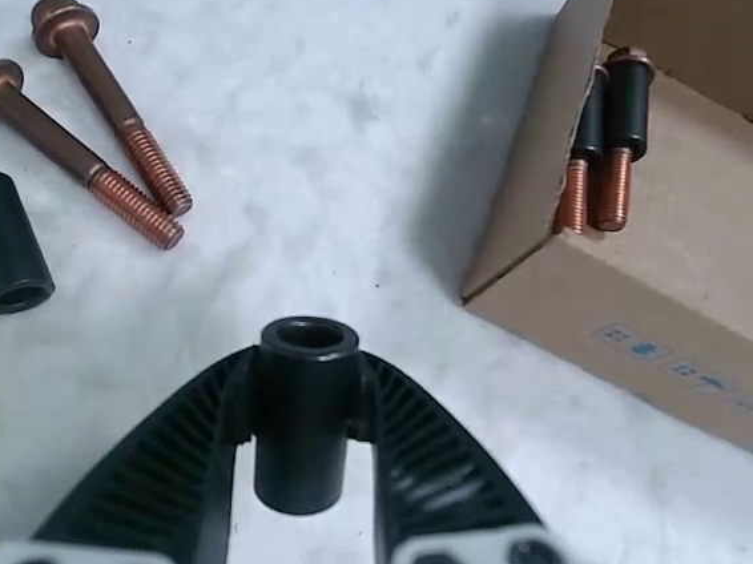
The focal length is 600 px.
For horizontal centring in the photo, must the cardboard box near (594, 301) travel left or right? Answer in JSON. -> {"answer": "left"}
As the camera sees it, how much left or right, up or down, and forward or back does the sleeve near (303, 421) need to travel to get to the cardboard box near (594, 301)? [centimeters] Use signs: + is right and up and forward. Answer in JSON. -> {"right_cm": 6.8, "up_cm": 2.2, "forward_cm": 2.9}
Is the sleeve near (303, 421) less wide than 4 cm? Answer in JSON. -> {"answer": true}
